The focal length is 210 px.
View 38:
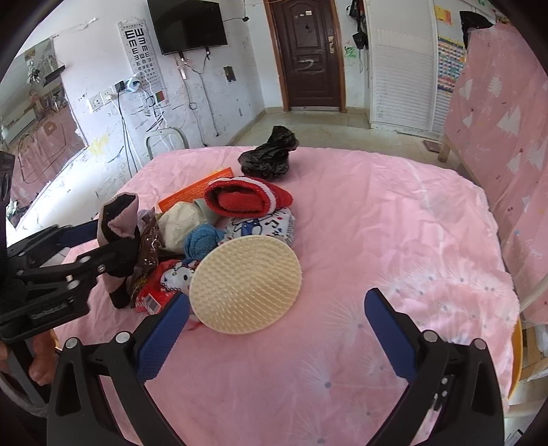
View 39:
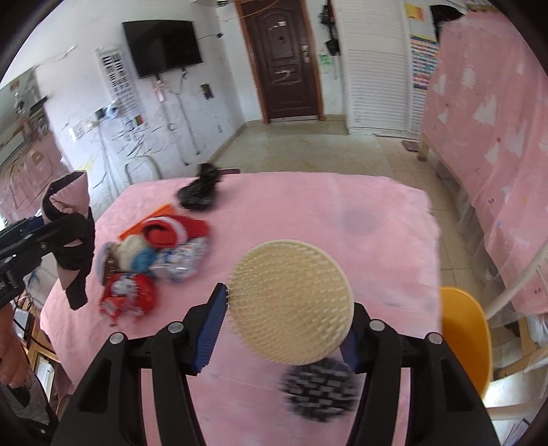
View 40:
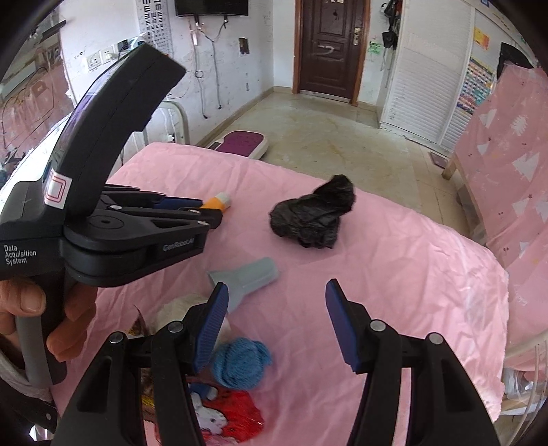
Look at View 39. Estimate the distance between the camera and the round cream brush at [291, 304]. 8.8 centimeters.
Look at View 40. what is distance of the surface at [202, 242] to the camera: Looks like 12.1 centimeters.
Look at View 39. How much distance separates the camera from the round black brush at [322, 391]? The depth is 10.7 centimeters.
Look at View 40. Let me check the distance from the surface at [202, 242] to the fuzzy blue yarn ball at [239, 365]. Roughly 7.7 centimeters.
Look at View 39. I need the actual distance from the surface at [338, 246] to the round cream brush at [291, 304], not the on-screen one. About 12.1 centimeters.
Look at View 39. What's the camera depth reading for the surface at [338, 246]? It's about 19.4 centimeters away.
